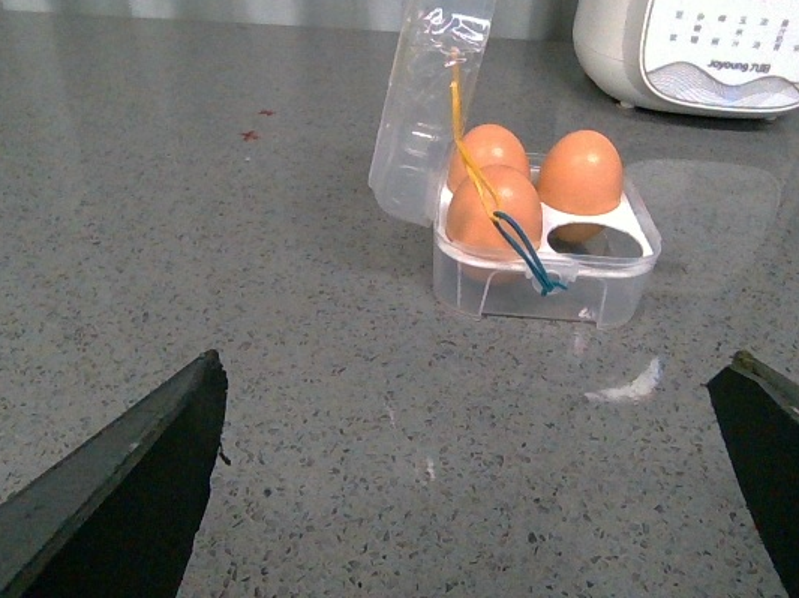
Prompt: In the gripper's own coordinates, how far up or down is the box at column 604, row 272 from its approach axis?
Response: down: 2.5 in

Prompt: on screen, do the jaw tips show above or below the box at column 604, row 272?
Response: below

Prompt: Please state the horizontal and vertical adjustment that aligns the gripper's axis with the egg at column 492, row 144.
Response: right: 1.1 in and down: 1.2 in

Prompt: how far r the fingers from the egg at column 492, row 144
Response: 7.9 in

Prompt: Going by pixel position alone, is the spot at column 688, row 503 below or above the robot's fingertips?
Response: below

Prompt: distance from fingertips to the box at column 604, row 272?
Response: 6.3 in

